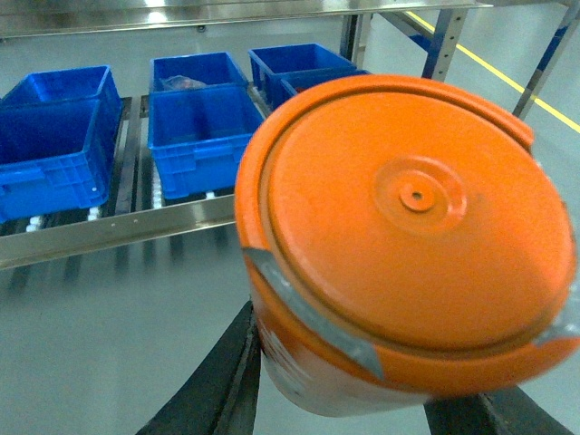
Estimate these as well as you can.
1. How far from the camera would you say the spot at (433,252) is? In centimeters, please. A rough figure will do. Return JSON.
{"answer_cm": 7}
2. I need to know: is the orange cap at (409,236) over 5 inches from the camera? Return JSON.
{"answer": false}
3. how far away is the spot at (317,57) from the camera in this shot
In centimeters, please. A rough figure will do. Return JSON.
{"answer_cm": 172}
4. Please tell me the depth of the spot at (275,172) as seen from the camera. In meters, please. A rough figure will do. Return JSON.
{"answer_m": 0.07}
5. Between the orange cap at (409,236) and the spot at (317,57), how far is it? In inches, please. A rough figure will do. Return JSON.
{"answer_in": 72}
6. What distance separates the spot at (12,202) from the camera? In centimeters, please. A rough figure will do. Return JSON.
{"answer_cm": 92}
